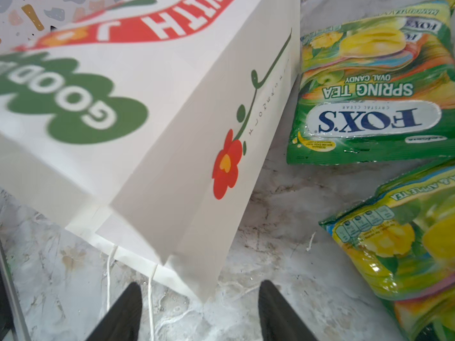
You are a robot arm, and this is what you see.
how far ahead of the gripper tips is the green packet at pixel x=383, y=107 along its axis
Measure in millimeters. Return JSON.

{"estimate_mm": 138}

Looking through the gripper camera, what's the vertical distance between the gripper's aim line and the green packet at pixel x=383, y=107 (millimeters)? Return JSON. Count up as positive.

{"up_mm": 47}

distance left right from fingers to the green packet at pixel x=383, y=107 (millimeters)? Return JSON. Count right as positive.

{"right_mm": 171}

